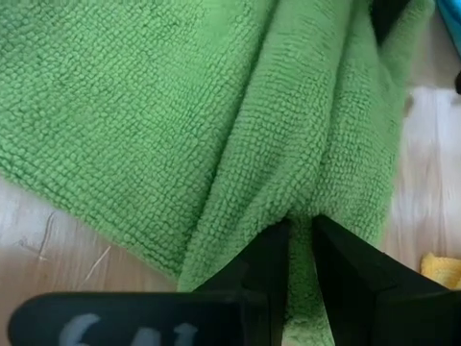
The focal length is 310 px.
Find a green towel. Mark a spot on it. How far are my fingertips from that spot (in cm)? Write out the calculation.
Where the fingertips would meet: pixel (297, 230), depth ≈ 11.0 cm
Green towel: pixel (297, 196), depth ≈ 9.9 cm
Ahead = object depth - fingertip depth = 9.9 - 11.0 = -1.1 cm
Right of the fingertips ≈ -0.1 cm
Down from the fingertips ≈ -1.3 cm
Total distance = √(ahead² + right² + down²) = √((-1.1)² + (-0.1)² + (-1.3)²) = 1.7 cm
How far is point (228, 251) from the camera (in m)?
0.098
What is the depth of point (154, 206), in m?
0.104
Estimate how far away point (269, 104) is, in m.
0.105
